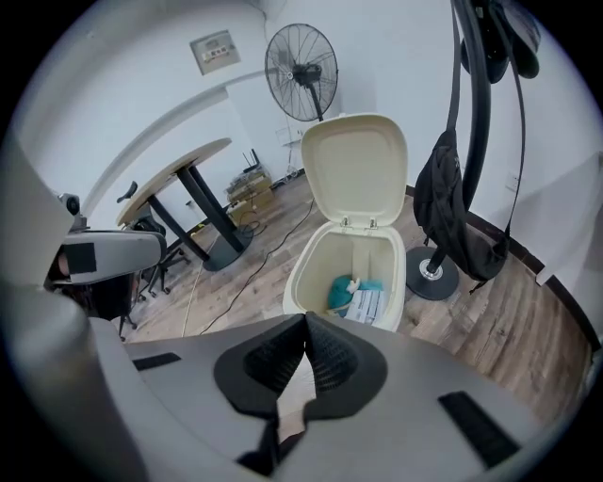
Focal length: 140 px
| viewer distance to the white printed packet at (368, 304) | 43.2 cm |
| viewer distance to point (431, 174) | 24.7 cm |
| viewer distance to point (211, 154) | 94.9 cm |
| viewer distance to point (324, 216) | 111.8 cm |
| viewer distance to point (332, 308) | 48.1 cm |
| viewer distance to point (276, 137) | 162.3 cm |
